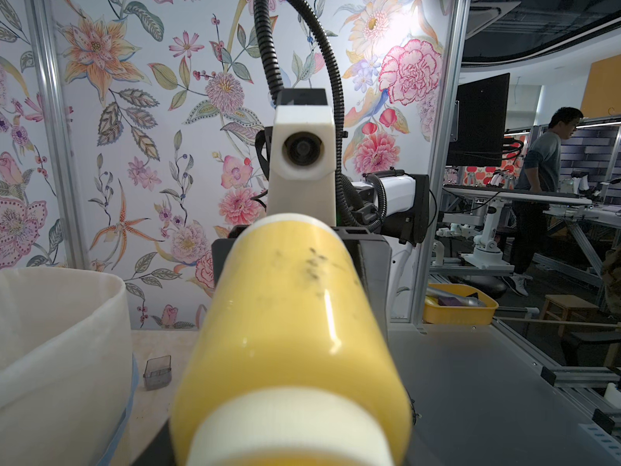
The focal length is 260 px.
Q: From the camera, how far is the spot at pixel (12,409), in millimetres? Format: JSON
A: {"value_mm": 193}
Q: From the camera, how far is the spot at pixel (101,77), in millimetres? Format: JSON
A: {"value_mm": 632}
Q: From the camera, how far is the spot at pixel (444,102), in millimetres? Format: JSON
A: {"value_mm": 721}
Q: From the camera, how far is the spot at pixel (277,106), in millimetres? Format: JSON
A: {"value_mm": 122}
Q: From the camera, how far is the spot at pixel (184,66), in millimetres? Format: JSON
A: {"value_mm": 648}
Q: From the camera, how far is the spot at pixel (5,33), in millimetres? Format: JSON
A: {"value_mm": 511}
